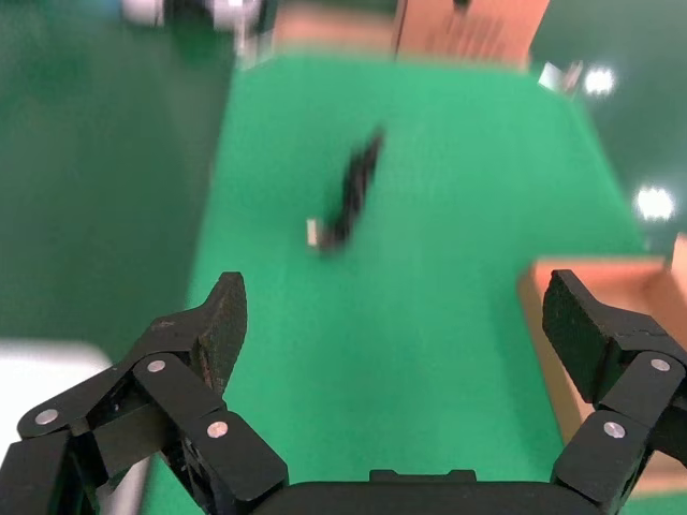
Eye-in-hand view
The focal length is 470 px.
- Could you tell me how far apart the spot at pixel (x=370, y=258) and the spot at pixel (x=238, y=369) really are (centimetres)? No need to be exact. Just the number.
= 20
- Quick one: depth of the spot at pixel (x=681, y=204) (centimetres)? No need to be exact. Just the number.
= 66
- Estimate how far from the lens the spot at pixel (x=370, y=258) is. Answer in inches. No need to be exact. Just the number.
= 22
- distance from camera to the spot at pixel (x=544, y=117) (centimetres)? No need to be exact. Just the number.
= 73
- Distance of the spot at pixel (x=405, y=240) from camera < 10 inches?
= No
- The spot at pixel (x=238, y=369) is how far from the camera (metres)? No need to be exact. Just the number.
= 0.47
